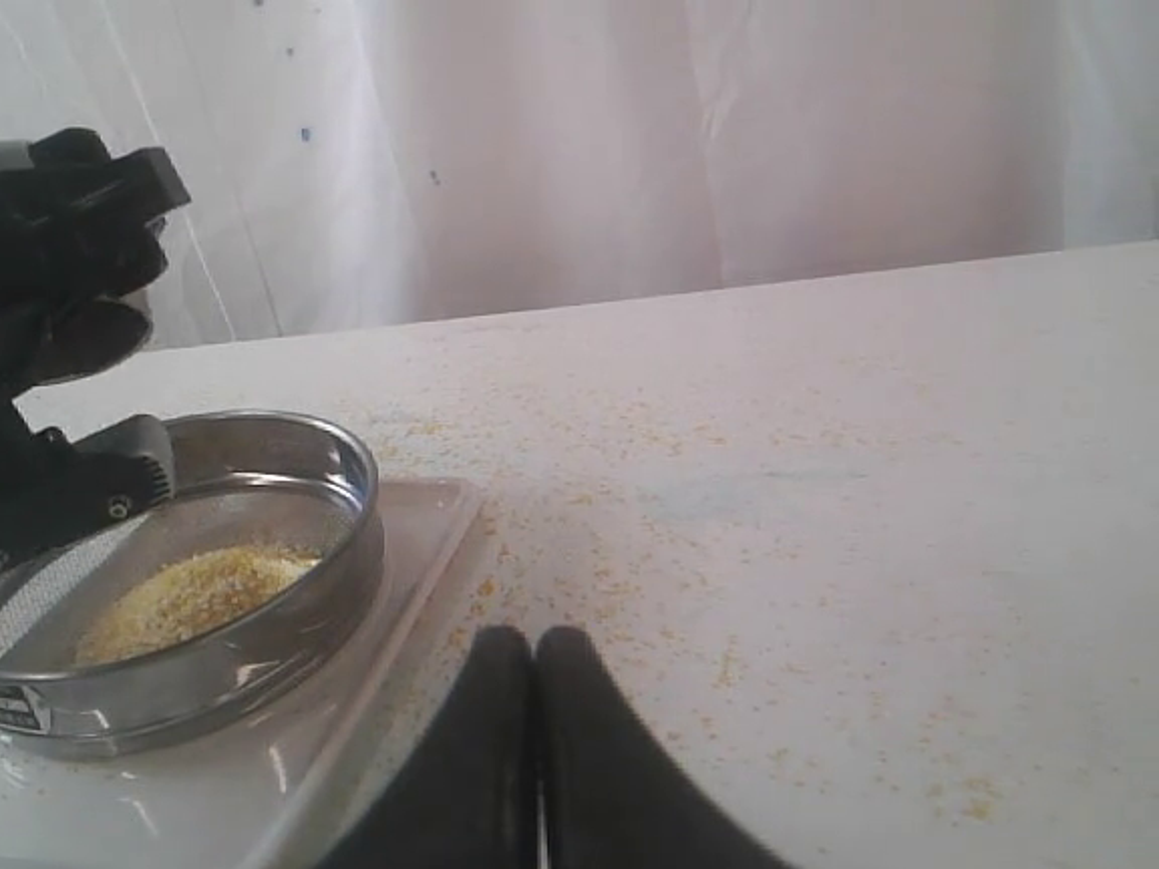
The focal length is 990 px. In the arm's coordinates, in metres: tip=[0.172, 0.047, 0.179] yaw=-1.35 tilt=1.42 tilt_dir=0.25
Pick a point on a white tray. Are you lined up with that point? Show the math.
White tray: pixel (174, 825)
Going straight down, the gripper lands: below the image
Gap right in the image: about -0.154 m
Gap up in the image: about 0.158 m
Image right, in the arm's axes = (cos(yaw), sin(yaw)) = (cos(-1.35), sin(-1.35)) = (0.219, -0.976)
Image up, in the arm's axes = (-sin(yaw), cos(yaw)) = (0.976, 0.219)
Move = gap right * image right + gap up * image up = -0.154 * (0.219, -0.976) + 0.158 * (0.976, 0.219) = (0.120, 0.185) m
Target = tip + move = (0.172, 0.047) + (0.120, 0.185) = (0.292, 0.232) m
Length of the move = sqrt(0.120^2 + 0.185^2) = 0.221 m
Lined up (within 0.02 m)? 0.221 >= 0.02, so no
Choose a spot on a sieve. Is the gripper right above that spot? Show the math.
Sieve: pixel (256, 465)
Going straight down, the gripper lands: below the image
Gap right in the image: about -0.169 m
Gap up in the image: about 0.382 m
Image right, in the arm's axes = (cos(yaw), sin(yaw)) = (cos(-1.35), sin(-1.35)) = (0.219, -0.976)
Image up, in the arm's axes = (-sin(yaw), cos(yaw)) = (0.976, 0.219)
Move = gap right * image right + gap up * image up = -0.169 * (0.219, -0.976) + 0.382 * (0.976, 0.219) = (0.336, 0.249) m
Target = tip + move = (0.172, 0.047) + (0.336, 0.249) = (0.508, 0.296) m
Length of the move = sqrt(0.336^2 + 0.249^2) = 0.418 m
Lined up (within 0.02 m)? 0.418 >= 0.02, so no
